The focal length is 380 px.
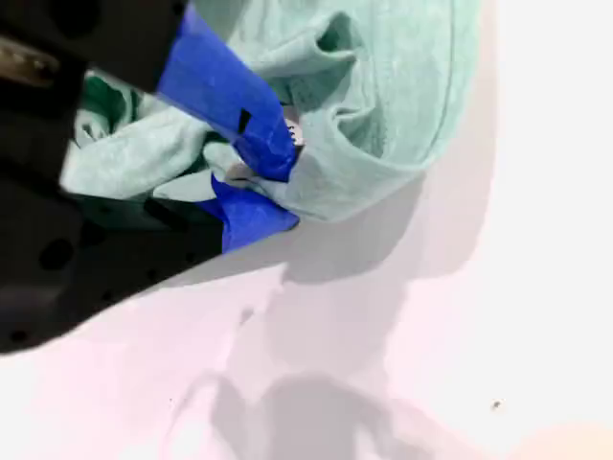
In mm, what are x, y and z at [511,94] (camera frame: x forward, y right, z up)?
(105, 57, 40)

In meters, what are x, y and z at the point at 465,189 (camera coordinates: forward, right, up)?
(0.107, 0.045, 0.013)

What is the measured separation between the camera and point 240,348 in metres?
0.13

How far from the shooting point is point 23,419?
0.18 metres

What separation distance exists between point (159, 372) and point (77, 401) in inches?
2.16

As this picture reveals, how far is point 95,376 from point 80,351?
0.02 m

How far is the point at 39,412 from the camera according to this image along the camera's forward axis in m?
0.18

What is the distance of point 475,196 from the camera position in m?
0.11

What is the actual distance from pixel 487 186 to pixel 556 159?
0.058ft

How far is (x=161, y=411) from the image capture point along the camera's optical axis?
14.1 centimetres

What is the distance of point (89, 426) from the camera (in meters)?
0.16

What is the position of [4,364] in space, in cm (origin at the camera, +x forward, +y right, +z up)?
(20.8, -17.0, -7.2)

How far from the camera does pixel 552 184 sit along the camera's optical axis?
9.7 centimetres

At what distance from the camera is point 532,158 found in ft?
0.33

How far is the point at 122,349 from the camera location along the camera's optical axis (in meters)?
0.16
